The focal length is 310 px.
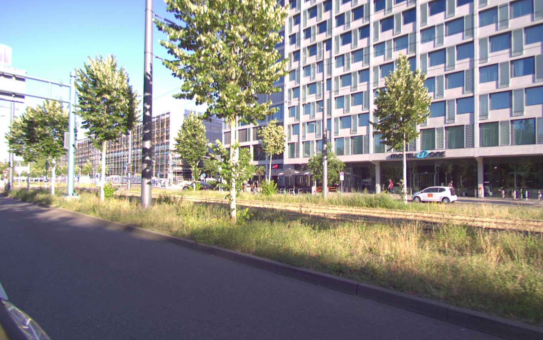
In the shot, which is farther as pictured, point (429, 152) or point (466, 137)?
point (429, 152)

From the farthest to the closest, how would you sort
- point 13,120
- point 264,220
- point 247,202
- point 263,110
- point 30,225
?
1. point 13,120
2. point 247,202
3. point 30,225
4. point 264,220
5. point 263,110

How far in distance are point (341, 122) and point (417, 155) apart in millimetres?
11490

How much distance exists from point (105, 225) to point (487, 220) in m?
12.6

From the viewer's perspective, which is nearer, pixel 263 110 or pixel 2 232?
pixel 263 110

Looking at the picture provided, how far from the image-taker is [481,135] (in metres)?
30.8

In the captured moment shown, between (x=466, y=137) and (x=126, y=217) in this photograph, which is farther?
(x=466, y=137)

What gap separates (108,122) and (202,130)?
1550 centimetres

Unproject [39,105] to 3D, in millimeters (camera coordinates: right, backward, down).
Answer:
(-16224, -21989, -4369)

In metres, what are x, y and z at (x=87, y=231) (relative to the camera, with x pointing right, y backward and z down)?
(-5.19, -8.85, 1.69)

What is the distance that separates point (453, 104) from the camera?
33.0 meters

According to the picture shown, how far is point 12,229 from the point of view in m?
9.24

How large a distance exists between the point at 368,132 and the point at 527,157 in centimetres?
1621

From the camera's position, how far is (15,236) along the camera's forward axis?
26.7 ft

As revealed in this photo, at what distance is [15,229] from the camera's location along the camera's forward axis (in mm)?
9447

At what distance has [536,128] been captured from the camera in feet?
92.3

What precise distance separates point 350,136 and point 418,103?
26.5 m

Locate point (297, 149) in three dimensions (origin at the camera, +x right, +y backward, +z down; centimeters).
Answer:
(404, -4755, -301)

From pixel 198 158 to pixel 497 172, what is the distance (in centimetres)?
6982

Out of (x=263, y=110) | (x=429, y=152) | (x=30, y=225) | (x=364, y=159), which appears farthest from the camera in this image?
(x=364, y=159)

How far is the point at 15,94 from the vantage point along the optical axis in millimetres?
16550

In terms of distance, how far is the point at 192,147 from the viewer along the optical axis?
97.4ft

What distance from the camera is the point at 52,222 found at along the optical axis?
35.4 ft
